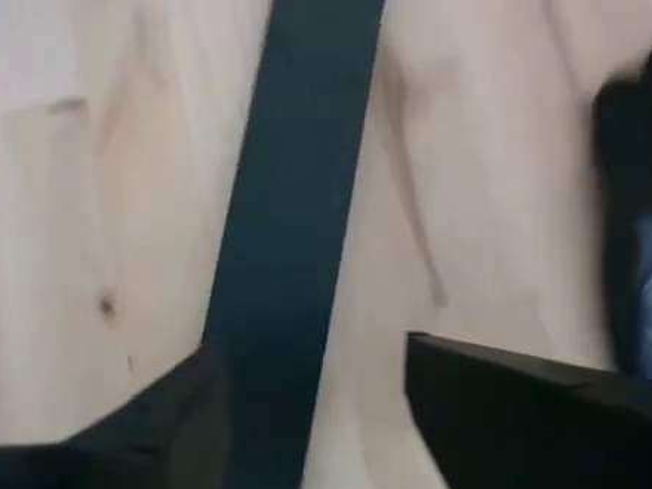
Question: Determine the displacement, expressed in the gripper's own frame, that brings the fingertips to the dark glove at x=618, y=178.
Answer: right 134 millimetres, up 21 millimetres, forward 104 millimetres

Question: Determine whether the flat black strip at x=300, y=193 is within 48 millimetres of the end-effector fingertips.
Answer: no

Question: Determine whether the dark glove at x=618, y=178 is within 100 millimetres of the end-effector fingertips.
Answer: no

